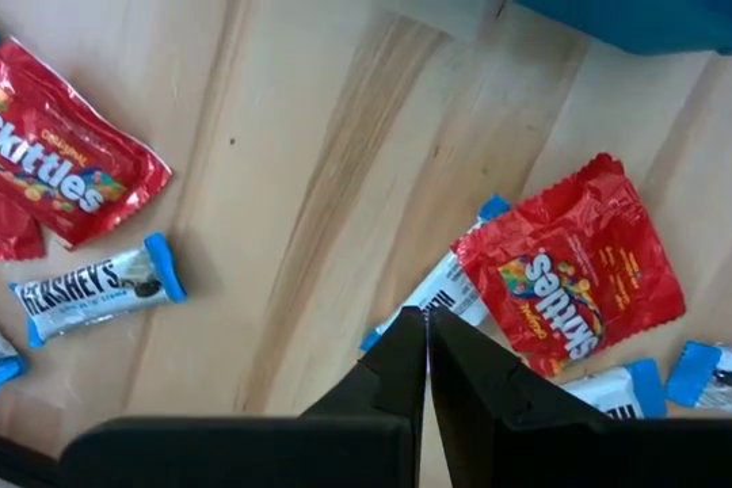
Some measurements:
### Is the red packet at <571, 266>'s width bigger than 10 centimetres?
No

### Tell me how far it is between the blue-and-white bar at <439, 293> and the red packet at <571, 266>. A rough figure will do. Don't use digits.
Five centimetres

### how far away is the red packet at <571, 266> from the camera in this shot
A rough figure will do. Don't use digits.
Seventeen centimetres

